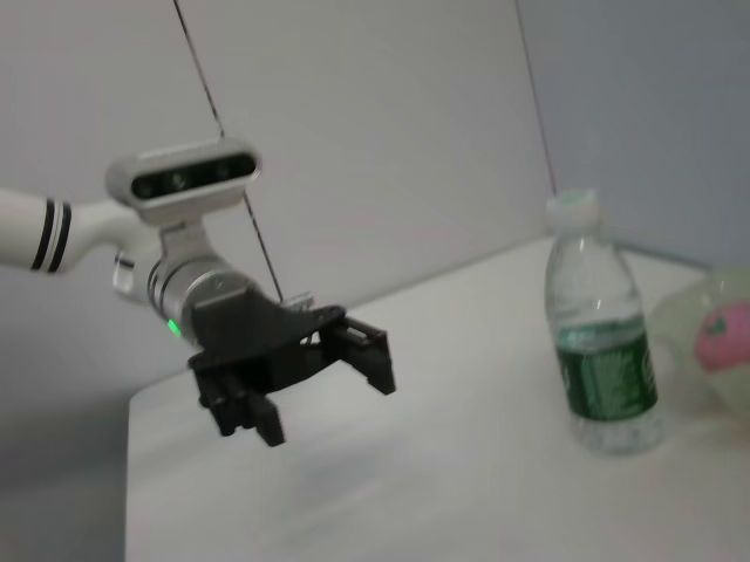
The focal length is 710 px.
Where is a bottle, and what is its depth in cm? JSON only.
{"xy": [604, 353], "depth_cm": 45.1}
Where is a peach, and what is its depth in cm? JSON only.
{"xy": [727, 334], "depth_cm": 49.0}
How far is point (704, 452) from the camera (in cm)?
46.0
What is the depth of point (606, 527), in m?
0.420
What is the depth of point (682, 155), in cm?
71.1
